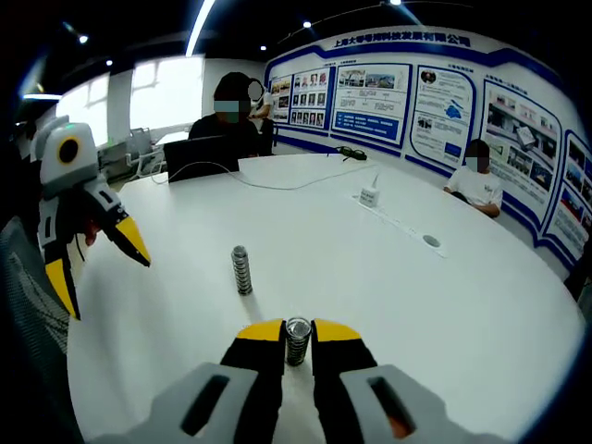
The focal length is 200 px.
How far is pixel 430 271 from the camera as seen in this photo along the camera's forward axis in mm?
244

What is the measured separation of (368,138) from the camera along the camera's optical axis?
85.30 inches

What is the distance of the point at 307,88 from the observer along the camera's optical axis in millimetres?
2717

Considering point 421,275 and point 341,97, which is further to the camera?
point 341,97

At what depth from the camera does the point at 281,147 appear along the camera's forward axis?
3890 mm

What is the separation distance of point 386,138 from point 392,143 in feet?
0.36

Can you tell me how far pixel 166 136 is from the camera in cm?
229.2

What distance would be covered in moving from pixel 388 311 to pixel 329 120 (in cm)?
298.5

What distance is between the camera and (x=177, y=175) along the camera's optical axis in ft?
1.56

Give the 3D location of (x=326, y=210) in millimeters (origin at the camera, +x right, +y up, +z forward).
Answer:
(55, 37, 381)

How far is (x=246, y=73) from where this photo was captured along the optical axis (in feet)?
11.40

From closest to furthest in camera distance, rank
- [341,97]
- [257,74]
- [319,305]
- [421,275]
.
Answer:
[319,305] < [421,275] < [341,97] < [257,74]

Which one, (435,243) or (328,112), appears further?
(328,112)

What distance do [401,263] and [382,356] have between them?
0.513ft

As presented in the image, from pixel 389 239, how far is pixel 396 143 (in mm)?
2086

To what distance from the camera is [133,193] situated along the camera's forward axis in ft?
1.30

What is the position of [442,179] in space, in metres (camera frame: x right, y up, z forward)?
(1.467, 0.502, 1.550)
